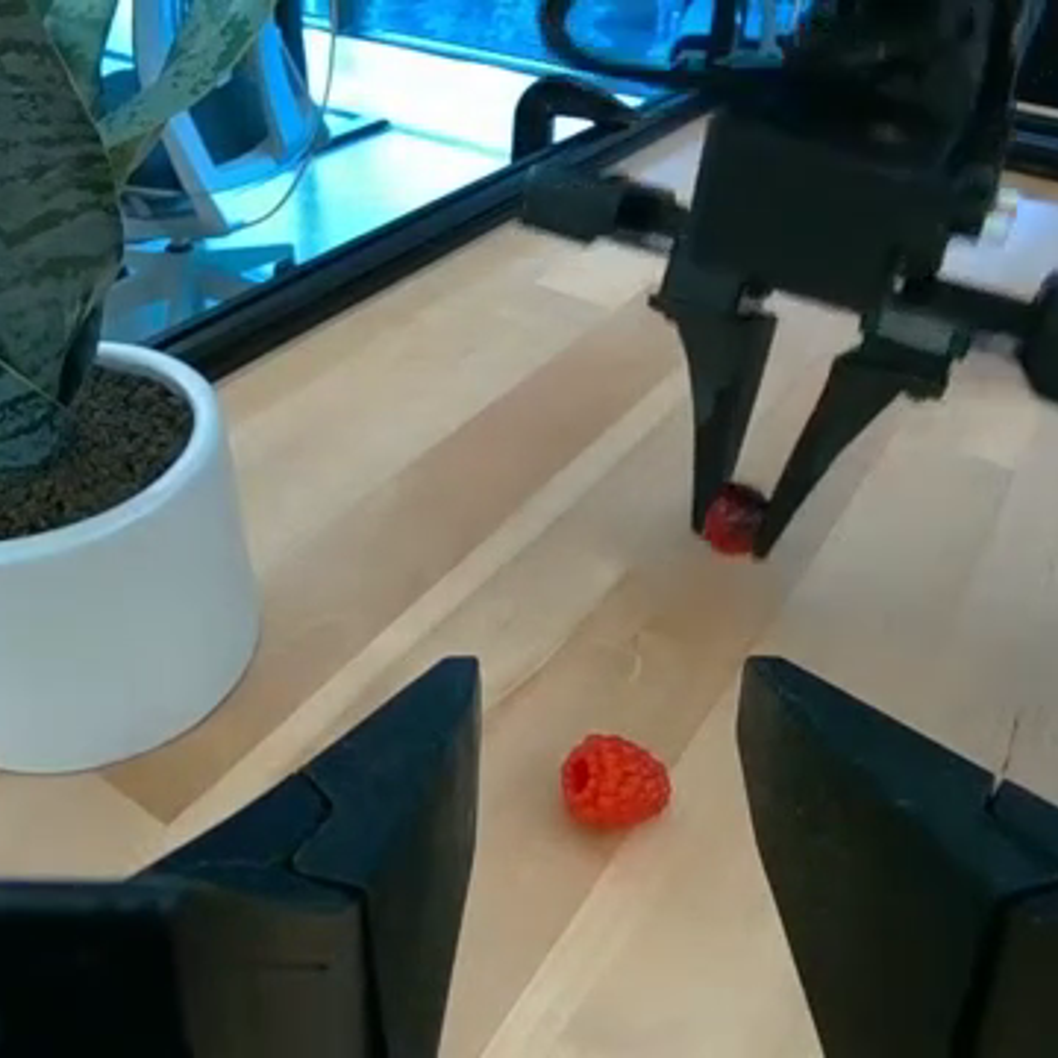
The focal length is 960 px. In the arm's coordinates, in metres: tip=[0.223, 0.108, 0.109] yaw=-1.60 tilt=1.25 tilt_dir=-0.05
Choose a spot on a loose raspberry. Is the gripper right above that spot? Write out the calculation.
Loose raspberry: pixel (618, 780)
Spot straight below the gripper: below the image
Gap right in the image ~ 0.023 m
Gap up in the image ~ 0.071 m
Image right, in the arm's axes = (cos(yaw), sin(yaw)) = (cos(-1.60), sin(-1.60)) = (-0.029, -1.000)
Image up, in the arm's axes = (-sin(yaw), cos(yaw)) = (1.000, -0.029)
Move = gap right * image right + gap up * image up = 0.023 * (-0.029, -1.000) + 0.071 * (1.000, -0.029) = (0.070, -0.025) m
Target = tip + move = (0.223, 0.108) + (0.070, -0.025) = (0.293, 0.083) m
Distance to move = sqrt(0.070**2 + (-0.025)**2) = 0.074 m
Lined up (within 0.02 m)? 0.074 >= 0.02, so no
